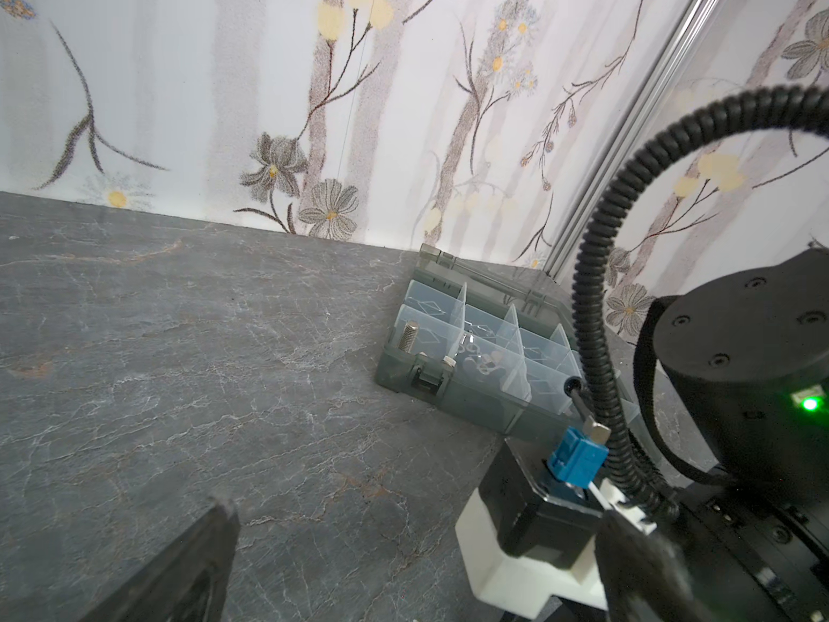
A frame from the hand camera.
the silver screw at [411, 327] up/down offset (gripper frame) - 8.7 centimeters down
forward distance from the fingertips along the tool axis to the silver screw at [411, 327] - 26.1 centimeters
